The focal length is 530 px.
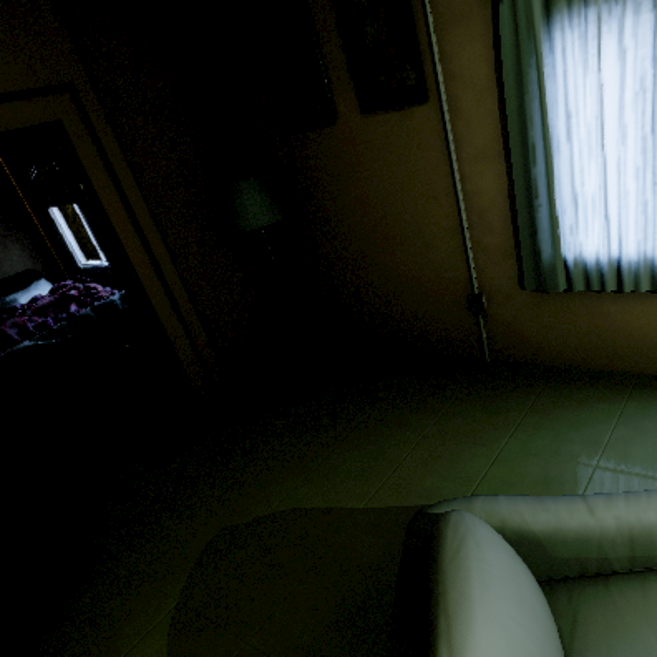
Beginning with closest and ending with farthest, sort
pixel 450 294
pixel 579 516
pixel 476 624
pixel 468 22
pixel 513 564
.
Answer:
pixel 476 624 → pixel 513 564 → pixel 579 516 → pixel 468 22 → pixel 450 294

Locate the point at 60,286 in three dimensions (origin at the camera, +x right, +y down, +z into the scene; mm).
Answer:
(-3002, -428, 6605)

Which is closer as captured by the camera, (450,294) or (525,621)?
(525,621)

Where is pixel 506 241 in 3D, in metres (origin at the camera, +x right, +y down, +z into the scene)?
(1.11, -0.52, 3.20)

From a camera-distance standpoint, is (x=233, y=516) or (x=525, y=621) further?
(x=233, y=516)

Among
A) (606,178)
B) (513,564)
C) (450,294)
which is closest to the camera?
(513,564)

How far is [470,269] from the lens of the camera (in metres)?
3.46

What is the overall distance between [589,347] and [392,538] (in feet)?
5.72

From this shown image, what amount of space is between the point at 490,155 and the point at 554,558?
231 cm

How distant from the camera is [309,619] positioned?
217 cm

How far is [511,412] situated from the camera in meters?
3.04

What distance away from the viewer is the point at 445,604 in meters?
1.06

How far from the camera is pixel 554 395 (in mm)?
3057

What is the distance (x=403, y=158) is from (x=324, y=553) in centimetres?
239

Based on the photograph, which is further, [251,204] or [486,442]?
[251,204]

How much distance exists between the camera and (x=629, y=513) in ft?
4.45

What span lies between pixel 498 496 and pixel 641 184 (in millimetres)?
1899

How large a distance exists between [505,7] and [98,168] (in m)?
2.52

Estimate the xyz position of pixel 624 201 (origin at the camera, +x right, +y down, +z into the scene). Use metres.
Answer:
(1.51, -0.64, 2.61)

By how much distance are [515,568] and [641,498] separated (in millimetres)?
492

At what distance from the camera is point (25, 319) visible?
5785 millimetres

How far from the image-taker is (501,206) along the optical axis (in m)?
3.13

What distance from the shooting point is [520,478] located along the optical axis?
2.52m
